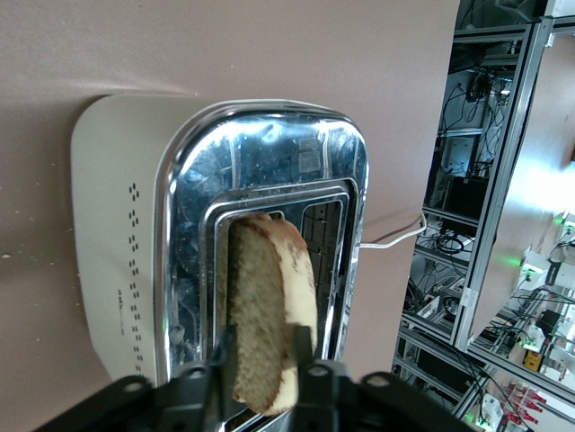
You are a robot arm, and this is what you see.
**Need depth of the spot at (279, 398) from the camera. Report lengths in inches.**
Approx. 6.3 inches.

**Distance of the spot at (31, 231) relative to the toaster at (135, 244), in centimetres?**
Approx. 15.3 centimetres.

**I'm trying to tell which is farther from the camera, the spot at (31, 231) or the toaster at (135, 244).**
The spot at (31, 231).

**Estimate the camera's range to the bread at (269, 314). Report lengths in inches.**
Approx. 6.3 inches.

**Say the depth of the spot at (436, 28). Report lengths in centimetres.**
Approx. 57.9 centimetres.

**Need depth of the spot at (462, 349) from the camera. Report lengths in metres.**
Approx. 1.403 metres.

